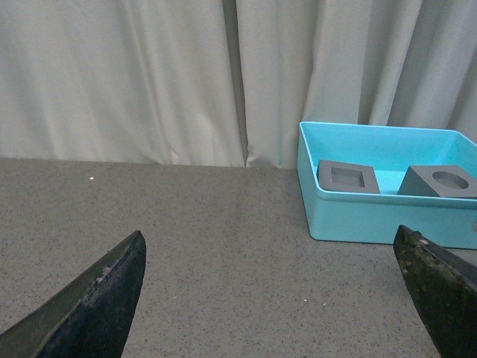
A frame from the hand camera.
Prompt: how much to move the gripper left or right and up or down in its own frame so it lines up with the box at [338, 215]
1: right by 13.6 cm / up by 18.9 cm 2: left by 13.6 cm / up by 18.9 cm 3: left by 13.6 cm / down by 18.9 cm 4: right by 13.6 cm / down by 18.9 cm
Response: 4: right by 13.6 cm / down by 18.9 cm

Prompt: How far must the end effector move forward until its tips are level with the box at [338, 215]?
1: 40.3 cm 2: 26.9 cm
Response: 2: 26.9 cm

